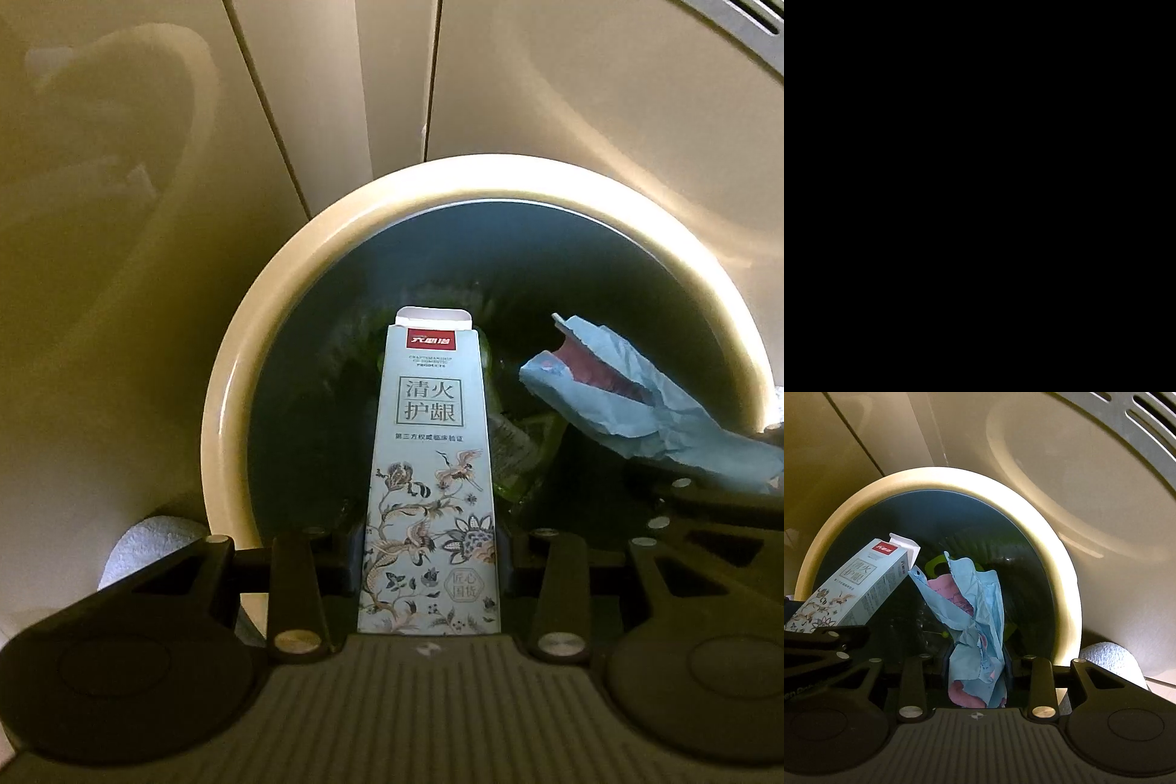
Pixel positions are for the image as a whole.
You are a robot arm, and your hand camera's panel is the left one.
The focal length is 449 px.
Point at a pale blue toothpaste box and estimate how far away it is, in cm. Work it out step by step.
Position in the image: (430, 459)
Endpoints: (371, 471), (491, 471)
Apparent span = 491 - 371 = 120 px
Real span ~ 3.6 cm
Distance = focal length * real span / apparent span = 449 * 3.6 / 120 = 13.5 cm
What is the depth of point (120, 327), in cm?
14.4
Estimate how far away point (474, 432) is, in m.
0.144
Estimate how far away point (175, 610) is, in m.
0.062
